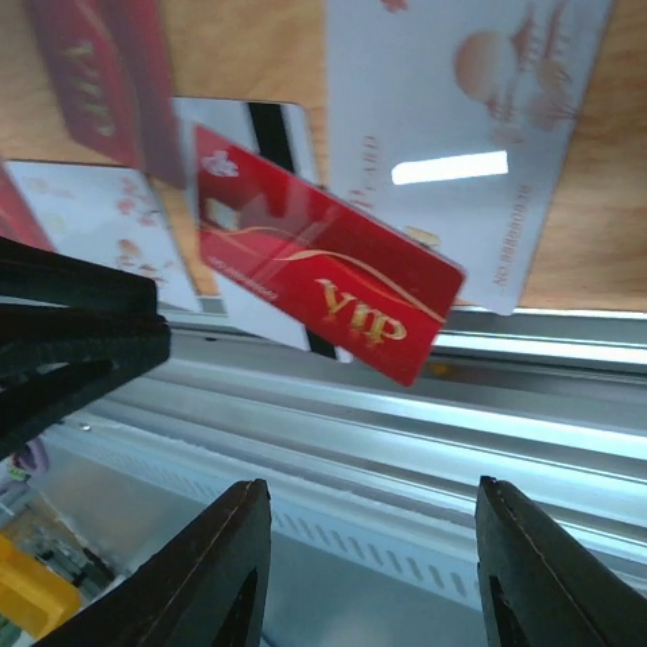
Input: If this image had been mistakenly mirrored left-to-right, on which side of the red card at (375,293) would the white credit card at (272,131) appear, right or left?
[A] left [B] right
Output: [B]
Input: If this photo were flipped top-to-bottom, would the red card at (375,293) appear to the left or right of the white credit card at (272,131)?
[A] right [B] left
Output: [A]
